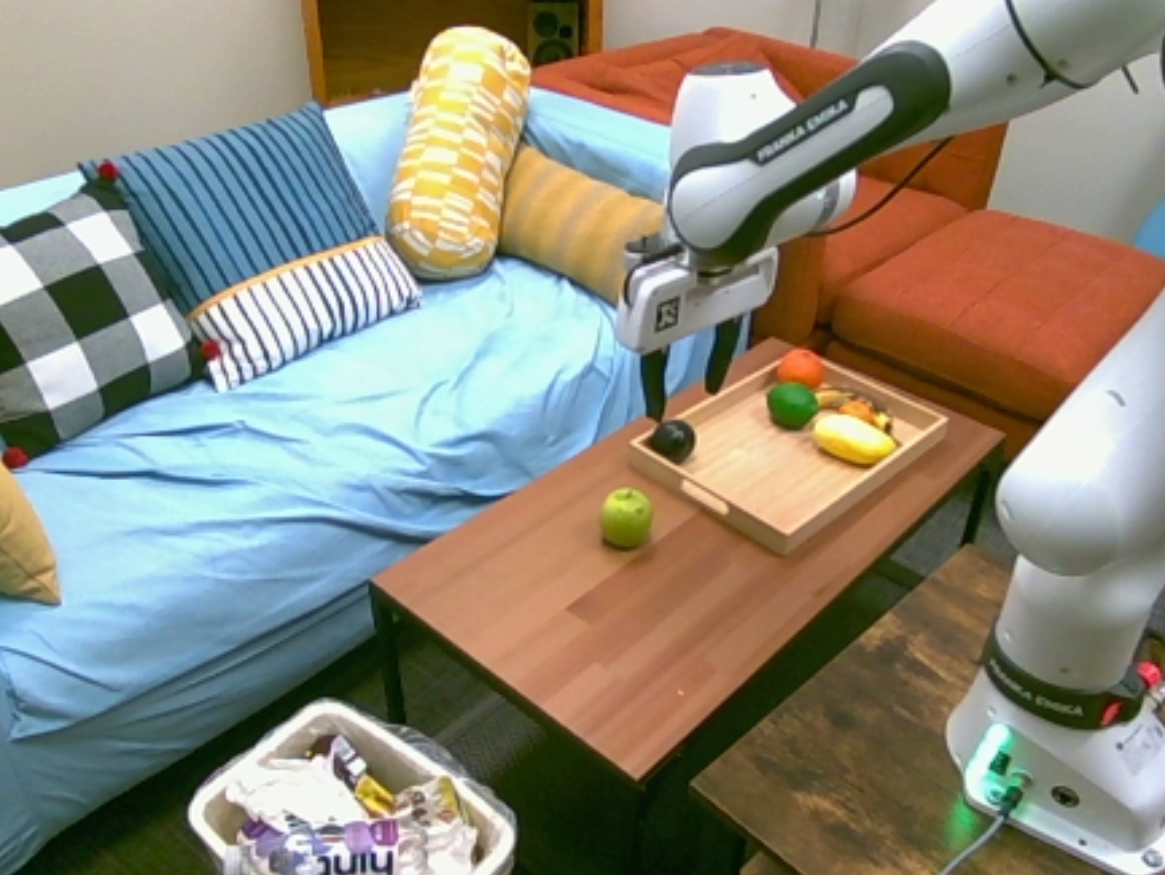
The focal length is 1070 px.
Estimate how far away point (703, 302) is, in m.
1.057
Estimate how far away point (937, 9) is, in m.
0.739
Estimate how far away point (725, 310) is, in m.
1.087
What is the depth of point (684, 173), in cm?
86.7
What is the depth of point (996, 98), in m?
0.736
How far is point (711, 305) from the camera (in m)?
1.068
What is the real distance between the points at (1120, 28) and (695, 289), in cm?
44.5
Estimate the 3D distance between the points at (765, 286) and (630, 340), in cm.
18.5
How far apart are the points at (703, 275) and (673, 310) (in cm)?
4.4
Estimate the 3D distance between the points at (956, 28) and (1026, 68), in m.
0.054
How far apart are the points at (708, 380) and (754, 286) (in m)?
0.118
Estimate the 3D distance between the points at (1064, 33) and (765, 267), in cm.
43.5
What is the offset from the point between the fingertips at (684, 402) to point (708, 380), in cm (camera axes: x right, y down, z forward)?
2.8, -2.4, 1.9
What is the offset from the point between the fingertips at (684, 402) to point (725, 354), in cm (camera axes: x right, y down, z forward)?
4.2, -5.1, -1.1
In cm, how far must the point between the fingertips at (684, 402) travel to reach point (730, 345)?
7.7
